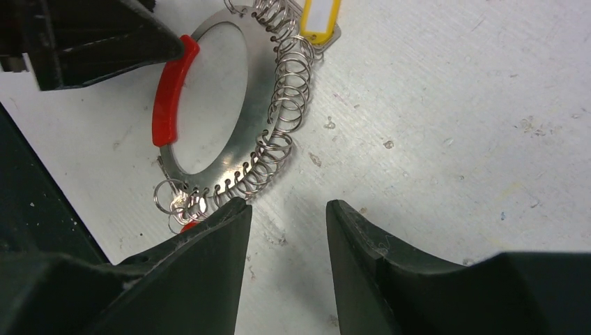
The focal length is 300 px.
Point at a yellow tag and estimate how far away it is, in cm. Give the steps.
Position in the image: (314, 17)
Endpoints: (302, 16), (335, 24)
Size in the image = √((335 - 302)² + (24 - 16)²) = 34 px
Physical size ≈ 2.3 cm
Distance = focal length × physical size / size in the image = 300 × 2.3 / 34 = 20.3 cm
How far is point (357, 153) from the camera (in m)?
0.182
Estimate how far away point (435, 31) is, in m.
0.179
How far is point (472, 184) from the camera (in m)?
0.166
